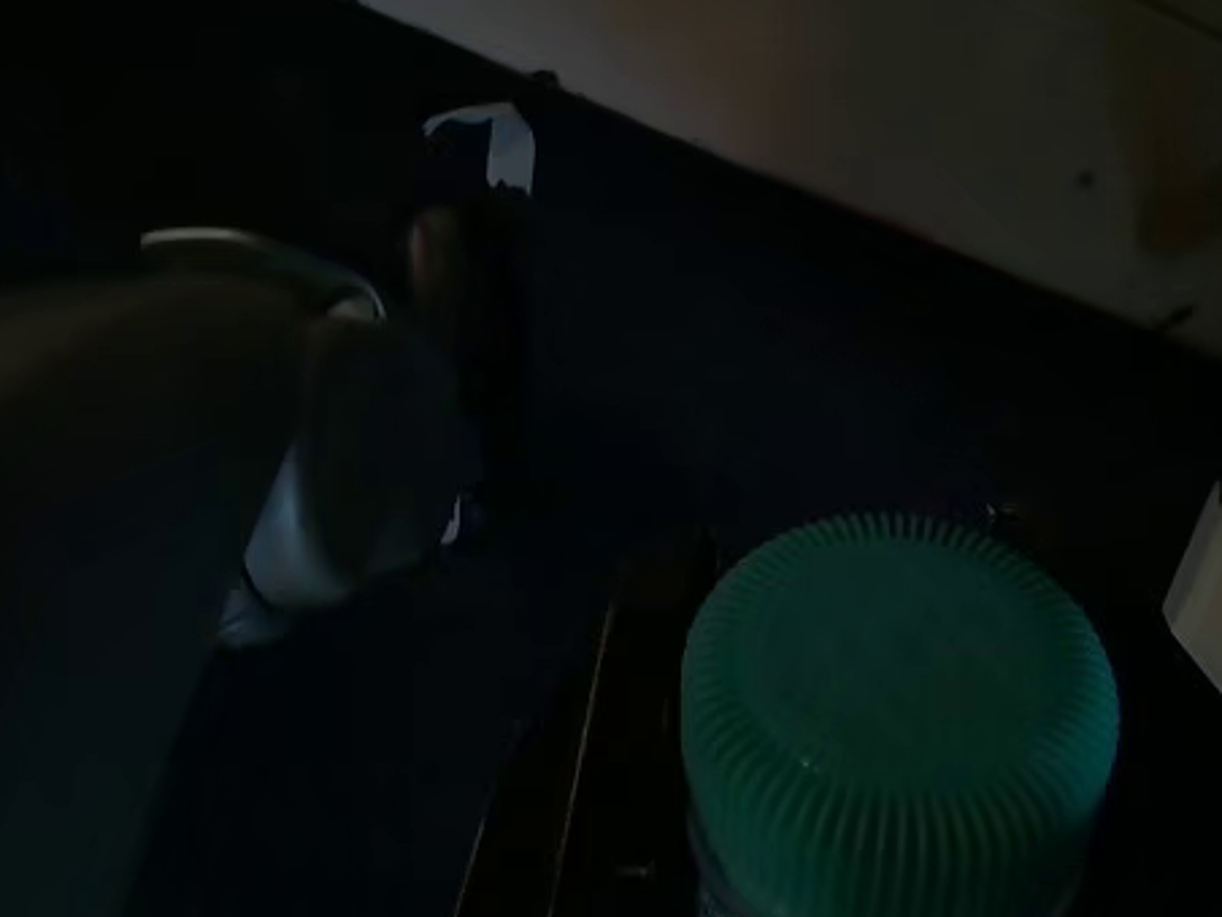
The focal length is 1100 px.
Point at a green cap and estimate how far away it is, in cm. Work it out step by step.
Location: (896, 742)
Edges: (682, 692), (1093, 817)
Size in the image = sqrt((1093 - 682)**2 + (817 - 692)**2) = 430 px
Actual size ~ 2.5 cm
Distance from the camera = focal length * actual size / size in the image = 1100 * 2.5 / 430 = 6.4 cm
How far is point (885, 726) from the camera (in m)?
0.063
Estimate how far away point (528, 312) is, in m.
0.615
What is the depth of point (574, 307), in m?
0.617
